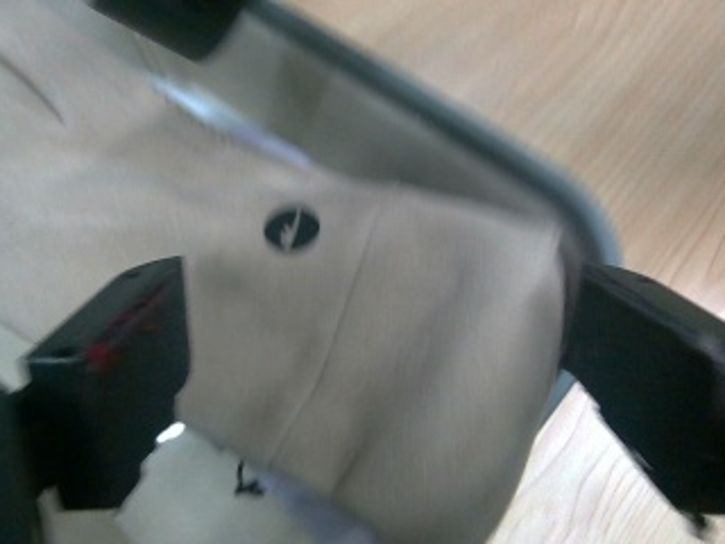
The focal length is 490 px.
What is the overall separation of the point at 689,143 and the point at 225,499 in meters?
0.281

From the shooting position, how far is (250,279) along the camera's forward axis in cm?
13.5

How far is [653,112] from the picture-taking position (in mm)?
268

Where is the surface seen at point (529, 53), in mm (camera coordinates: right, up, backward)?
(95, 126, -288)

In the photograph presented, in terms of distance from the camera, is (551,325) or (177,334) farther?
(551,325)

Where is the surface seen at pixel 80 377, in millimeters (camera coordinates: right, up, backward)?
(-35, -13, -59)

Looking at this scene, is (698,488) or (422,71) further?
(422,71)

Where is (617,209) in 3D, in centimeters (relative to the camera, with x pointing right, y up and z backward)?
(12.4, 3.0, -24.7)

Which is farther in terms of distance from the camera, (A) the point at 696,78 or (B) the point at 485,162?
(A) the point at 696,78

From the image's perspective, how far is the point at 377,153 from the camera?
18.7cm

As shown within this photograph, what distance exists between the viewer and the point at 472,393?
10.1cm

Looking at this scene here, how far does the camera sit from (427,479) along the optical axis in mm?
96

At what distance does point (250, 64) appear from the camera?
7.65 inches

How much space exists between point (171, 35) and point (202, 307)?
0.067 metres

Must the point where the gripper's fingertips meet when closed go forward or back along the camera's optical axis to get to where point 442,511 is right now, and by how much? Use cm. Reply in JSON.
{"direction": "back", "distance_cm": 1.9}

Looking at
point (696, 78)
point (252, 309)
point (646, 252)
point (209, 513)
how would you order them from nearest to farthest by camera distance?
point (252, 309) → point (209, 513) → point (646, 252) → point (696, 78)

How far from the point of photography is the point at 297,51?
17.6 centimetres

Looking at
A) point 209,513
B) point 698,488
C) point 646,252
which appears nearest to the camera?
point 698,488

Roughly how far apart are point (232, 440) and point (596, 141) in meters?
0.241

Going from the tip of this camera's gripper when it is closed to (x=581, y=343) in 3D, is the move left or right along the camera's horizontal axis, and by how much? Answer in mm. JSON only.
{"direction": "right", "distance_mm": 38}

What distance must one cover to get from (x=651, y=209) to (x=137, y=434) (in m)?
0.252

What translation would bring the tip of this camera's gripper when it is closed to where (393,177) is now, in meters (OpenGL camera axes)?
(0.009, 0.044, -0.077)

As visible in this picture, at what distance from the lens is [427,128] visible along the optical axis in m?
0.166

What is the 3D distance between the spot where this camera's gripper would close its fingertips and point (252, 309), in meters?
0.036

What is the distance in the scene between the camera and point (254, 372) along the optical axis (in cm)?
11.7

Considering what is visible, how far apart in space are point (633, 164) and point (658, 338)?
0.698 ft

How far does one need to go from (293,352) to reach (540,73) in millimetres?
238
